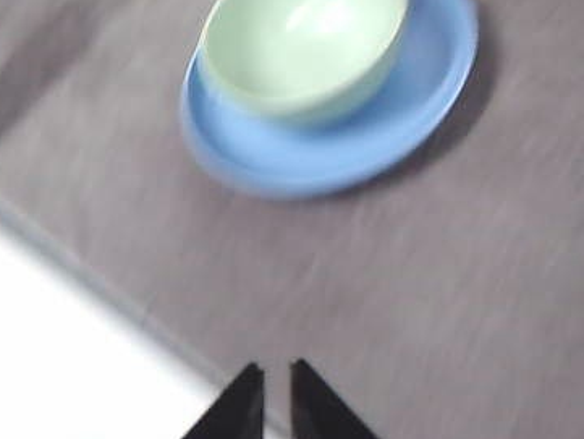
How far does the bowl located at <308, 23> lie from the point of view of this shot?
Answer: 517 mm
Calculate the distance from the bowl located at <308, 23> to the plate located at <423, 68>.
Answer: 93 mm
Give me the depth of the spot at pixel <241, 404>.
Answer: 104 mm
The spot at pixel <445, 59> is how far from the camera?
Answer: 468 mm
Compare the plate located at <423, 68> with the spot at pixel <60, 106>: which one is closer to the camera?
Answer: the plate located at <423, 68>
